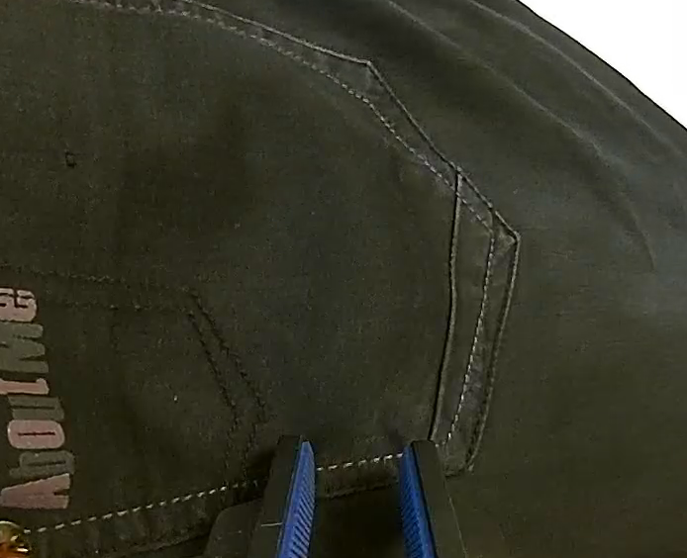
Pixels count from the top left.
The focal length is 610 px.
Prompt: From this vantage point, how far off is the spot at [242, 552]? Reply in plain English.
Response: 82mm.

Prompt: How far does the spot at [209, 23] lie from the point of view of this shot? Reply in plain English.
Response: Depth: 138mm.

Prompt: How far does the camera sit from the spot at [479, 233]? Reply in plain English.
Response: Somewhere near 162mm.

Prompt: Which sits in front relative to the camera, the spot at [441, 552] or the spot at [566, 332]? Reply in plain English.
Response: The spot at [441, 552], I think.

